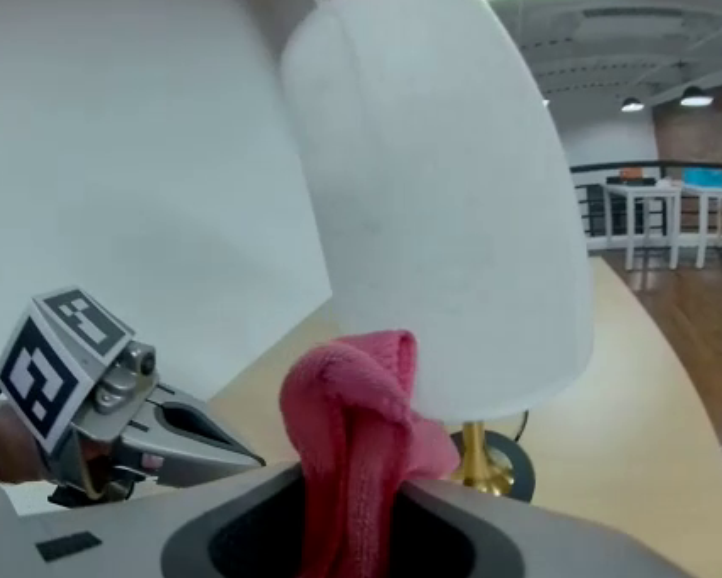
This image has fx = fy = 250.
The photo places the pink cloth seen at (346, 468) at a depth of 0.072 m.
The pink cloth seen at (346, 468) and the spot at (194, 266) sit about 0.751 m from each other.
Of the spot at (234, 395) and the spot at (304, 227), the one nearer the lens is the spot at (234, 395).
